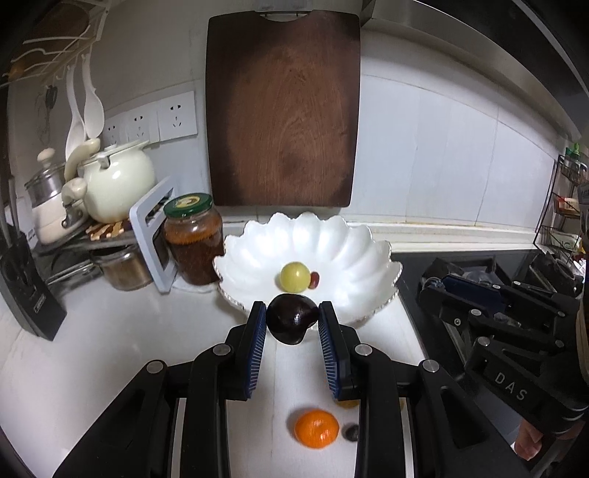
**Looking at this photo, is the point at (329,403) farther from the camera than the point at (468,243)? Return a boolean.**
false

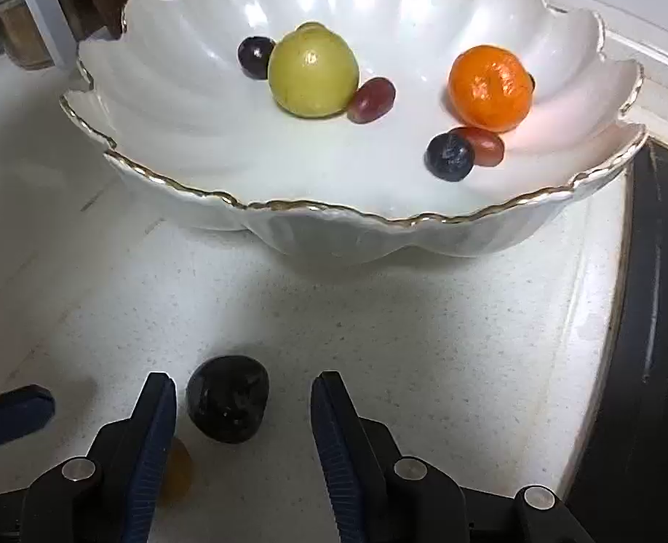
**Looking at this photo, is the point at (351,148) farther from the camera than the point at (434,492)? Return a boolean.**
true

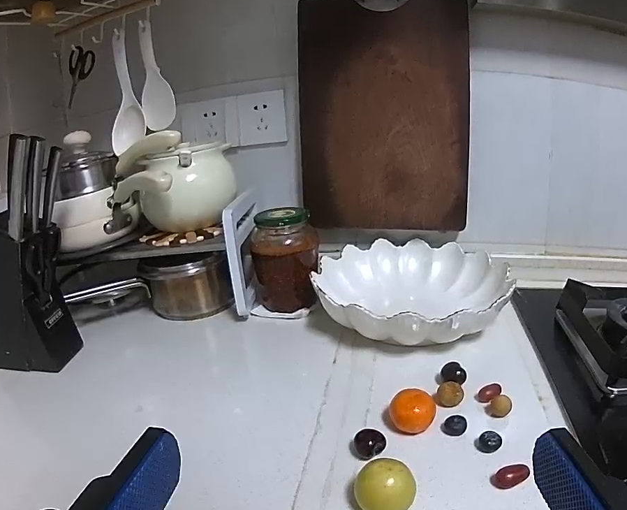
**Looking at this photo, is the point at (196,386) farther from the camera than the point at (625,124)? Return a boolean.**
false

